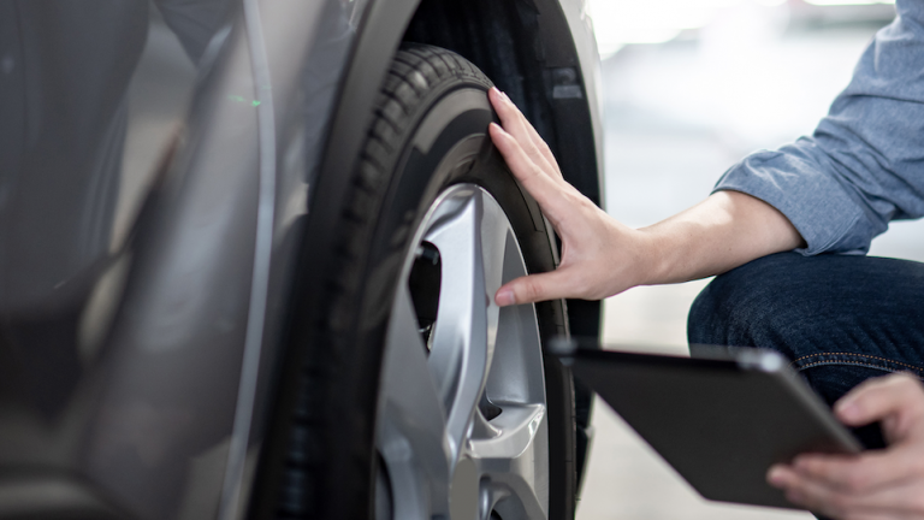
The length of the tablet at 714,414 is about 0.207 m.
The longest side of the wheel spoke at 460,312 is approximately 0.212 m.
The vector from the wheel spoke at 460,312 to the tablet at 714,414 has a length of 0.239 m.
Comparing the tablet at 714,414 with the wheel spoke at 460,312, the nearer to the camera is the tablet.
